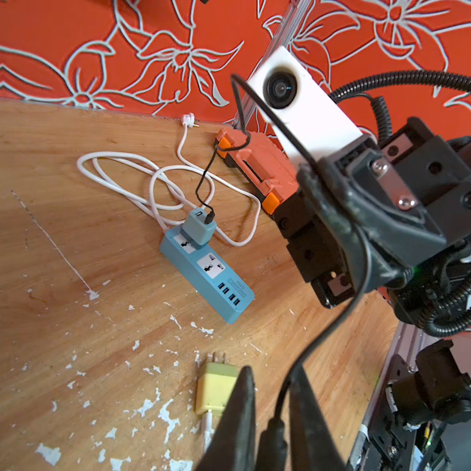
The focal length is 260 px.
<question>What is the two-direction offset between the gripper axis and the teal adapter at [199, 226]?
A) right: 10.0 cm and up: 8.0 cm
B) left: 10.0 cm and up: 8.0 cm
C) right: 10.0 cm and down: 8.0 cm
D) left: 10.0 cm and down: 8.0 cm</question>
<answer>D) left: 10.0 cm and down: 8.0 cm</answer>
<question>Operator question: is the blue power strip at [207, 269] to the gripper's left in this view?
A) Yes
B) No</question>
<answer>A) Yes</answer>
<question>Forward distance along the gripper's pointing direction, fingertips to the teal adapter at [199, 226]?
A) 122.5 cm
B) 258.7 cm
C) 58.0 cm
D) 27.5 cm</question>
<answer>D) 27.5 cm</answer>
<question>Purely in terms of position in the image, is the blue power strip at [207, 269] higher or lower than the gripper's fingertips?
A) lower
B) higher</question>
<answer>B) higher</answer>
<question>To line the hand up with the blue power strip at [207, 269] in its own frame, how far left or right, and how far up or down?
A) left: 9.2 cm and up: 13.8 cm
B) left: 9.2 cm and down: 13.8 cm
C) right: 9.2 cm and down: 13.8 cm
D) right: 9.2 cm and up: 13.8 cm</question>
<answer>B) left: 9.2 cm and down: 13.8 cm</answer>
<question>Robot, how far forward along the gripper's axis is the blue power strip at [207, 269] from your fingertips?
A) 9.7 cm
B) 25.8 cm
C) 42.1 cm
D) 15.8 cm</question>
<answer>B) 25.8 cm</answer>
